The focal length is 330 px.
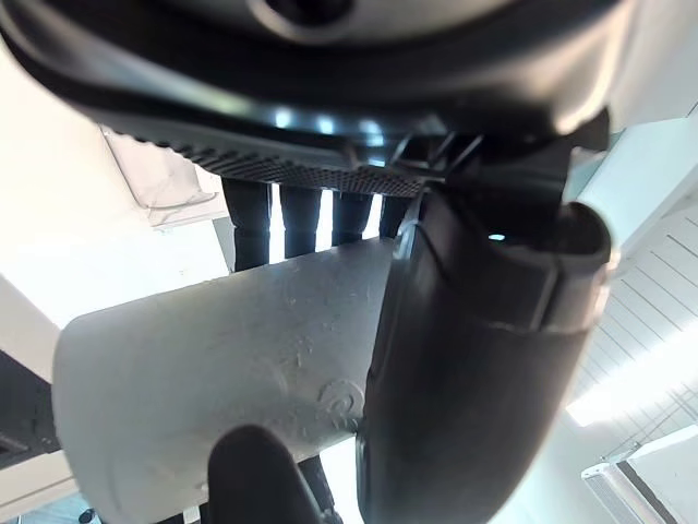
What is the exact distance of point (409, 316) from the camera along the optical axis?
5.6 centimetres

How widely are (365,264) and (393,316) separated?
3.9cm

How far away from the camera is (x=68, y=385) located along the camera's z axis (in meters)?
0.07

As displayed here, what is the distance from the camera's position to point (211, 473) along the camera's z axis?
0.223 feet

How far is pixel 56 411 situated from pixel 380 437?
0.237ft

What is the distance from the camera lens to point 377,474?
0.232ft

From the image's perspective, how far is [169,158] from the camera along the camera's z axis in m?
0.76

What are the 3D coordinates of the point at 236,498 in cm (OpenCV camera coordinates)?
(-2.4, 4.2, 6.1)

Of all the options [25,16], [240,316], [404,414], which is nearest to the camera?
[25,16]

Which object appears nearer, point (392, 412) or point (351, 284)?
point (392, 412)

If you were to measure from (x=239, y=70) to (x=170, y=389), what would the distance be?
2.73 inches

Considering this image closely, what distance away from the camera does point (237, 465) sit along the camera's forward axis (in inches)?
2.63

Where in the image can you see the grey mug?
(217, 360)

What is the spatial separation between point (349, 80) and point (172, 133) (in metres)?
0.03

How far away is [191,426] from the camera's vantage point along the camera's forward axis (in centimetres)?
7.5

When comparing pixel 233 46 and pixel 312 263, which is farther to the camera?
pixel 312 263

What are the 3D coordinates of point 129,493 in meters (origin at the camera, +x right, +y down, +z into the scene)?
(-0.052, 0.049, 0.073)

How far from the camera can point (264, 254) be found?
123 millimetres
